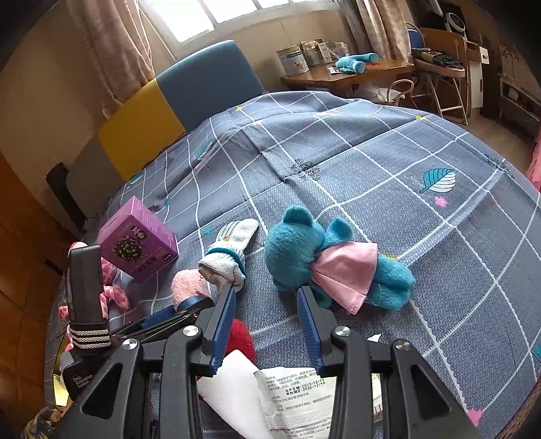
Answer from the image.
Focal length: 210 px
**Question:** Does the white plastic packet at x=291, y=398 or the teal bear at x=321, y=260 sit farther from the camera?
[A] the teal bear [B] the white plastic packet
**Answer:** A

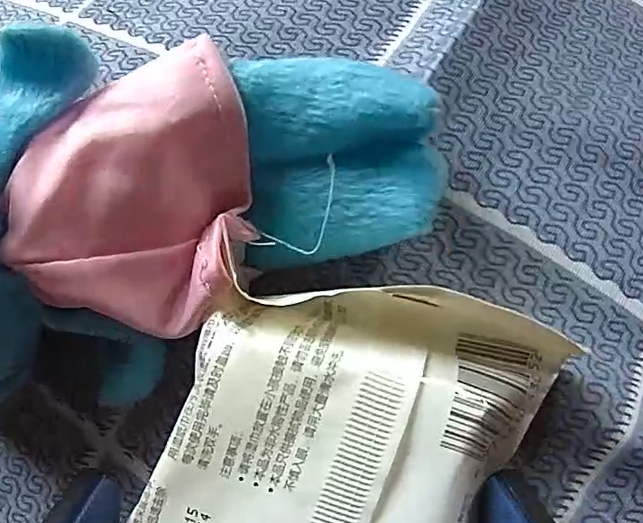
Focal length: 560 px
**Question:** Does the spot at pixel x=65, y=160 or the grey checked cloth at x=623, y=70 sit farther from the camera?
[A] the grey checked cloth at x=623, y=70 [B] the spot at pixel x=65, y=160
**Answer:** A

